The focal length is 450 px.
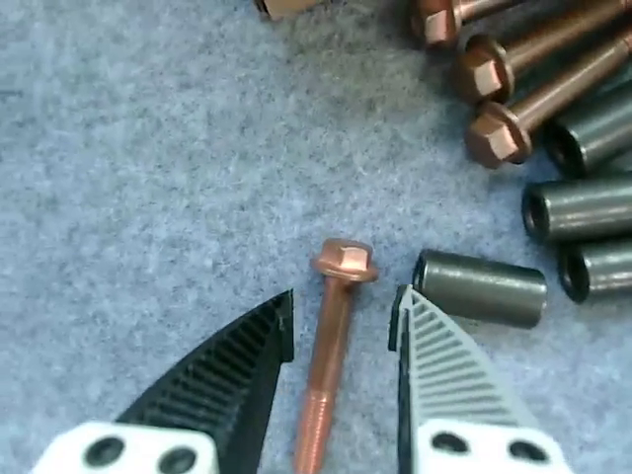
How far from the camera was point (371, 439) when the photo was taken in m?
0.138

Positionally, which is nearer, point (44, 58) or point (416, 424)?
point (416, 424)

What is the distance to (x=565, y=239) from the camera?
0.392 feet

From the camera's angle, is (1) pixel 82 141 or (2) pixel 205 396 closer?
(2) pixel 205 396

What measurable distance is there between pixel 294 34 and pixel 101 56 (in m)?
0.058

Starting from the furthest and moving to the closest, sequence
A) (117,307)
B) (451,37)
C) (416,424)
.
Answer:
(117,307) → (451,37) → (416,424)

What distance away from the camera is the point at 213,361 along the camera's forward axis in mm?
97

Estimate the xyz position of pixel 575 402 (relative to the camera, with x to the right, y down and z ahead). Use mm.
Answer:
(80, 51, 135)

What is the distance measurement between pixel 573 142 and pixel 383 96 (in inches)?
2.00

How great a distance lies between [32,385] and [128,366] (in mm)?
31

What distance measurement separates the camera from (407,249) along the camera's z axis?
0.131 m

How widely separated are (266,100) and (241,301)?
0.060 meters

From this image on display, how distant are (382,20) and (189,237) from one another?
0.084 metres

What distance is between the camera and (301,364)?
13.6 centimetres

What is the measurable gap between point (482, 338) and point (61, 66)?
0.149 meters

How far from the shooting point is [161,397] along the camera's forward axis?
0.281 feet

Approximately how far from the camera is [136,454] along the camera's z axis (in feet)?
0.227

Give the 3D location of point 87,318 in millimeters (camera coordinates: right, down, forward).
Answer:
(-68, 27, 137)

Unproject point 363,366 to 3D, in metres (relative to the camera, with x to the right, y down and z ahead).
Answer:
(0.017, 0.041, 0.135)

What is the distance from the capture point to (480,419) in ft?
0.254

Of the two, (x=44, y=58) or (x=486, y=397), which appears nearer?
(x=486, y=397)

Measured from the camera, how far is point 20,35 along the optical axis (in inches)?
5.26

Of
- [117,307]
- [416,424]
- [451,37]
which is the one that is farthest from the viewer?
[117,307]
